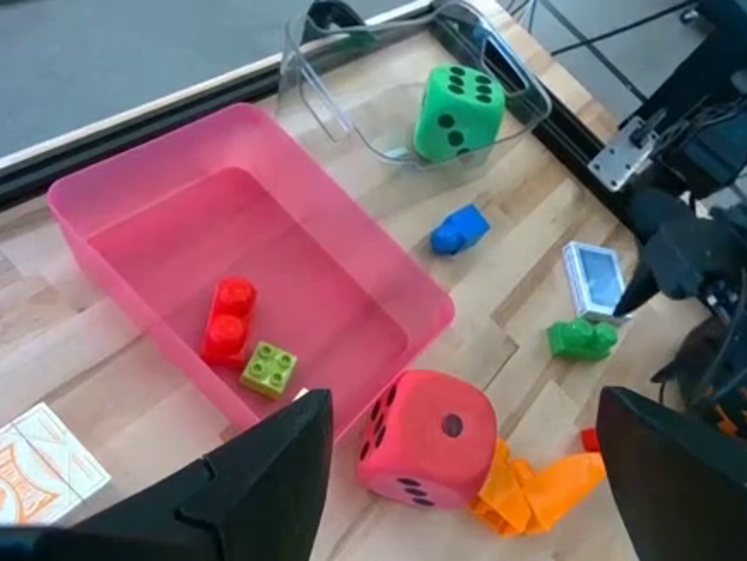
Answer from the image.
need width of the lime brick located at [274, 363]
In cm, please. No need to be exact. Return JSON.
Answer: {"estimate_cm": 3}
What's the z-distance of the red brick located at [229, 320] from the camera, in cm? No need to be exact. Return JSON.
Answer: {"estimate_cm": 40}
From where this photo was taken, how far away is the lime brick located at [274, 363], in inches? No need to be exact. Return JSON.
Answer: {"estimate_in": 16}
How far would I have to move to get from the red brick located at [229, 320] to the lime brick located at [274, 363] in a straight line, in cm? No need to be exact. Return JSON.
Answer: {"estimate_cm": 5}
